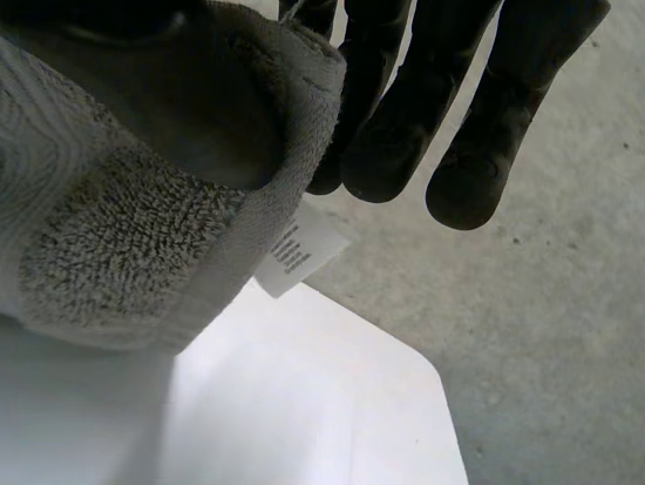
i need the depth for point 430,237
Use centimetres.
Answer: about 65.0 cm
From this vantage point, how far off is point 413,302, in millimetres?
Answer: about 675 mm
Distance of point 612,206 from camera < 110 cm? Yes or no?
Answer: yes
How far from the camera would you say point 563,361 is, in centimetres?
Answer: about 67.1 cm
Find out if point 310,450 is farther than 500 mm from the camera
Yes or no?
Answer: no
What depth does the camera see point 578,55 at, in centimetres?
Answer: about 57.3 cm
